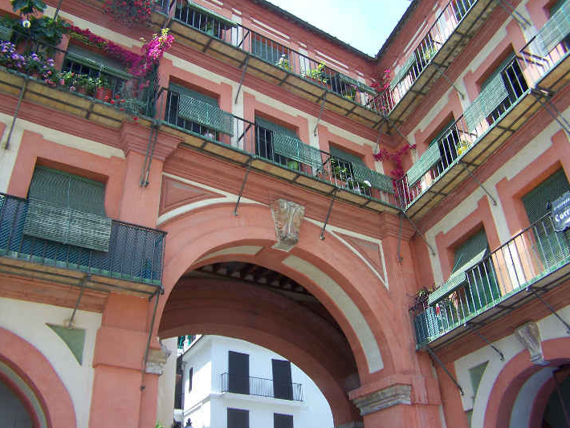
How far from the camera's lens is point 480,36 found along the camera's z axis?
44.6 feet

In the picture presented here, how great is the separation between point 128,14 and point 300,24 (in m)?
6.36

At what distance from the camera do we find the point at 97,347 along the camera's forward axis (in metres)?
8.80

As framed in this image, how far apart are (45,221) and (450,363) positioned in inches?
360

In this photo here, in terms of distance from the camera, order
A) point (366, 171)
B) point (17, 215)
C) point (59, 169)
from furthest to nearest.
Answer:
point (366, 171), point (59, 169), point (17, 215)

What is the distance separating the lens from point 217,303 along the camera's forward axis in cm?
1537

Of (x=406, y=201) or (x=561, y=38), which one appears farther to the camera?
(x=406, y=201)

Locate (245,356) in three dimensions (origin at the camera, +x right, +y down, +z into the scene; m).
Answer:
(-1.90, 6.78, 26.04)

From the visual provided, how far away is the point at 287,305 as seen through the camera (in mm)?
16272

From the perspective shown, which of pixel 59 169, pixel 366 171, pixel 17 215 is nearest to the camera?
pixel 17 215

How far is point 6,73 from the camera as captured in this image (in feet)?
33.0

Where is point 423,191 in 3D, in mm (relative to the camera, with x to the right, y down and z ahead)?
(3397, -552, 13508)

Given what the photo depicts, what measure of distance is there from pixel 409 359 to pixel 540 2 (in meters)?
8.30

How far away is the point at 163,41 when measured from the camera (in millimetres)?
12563

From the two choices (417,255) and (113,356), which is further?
(417,255)

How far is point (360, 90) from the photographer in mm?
16801

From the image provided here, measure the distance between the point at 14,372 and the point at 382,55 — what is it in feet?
48.4

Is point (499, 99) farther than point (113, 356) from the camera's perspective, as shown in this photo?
Yes

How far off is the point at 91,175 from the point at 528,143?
29.4 feet

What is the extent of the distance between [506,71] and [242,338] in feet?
32.1

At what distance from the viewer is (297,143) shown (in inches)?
528

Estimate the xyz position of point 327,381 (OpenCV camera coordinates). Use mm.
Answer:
(1253, 4882, 16002)

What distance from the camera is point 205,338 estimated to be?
1029 inches
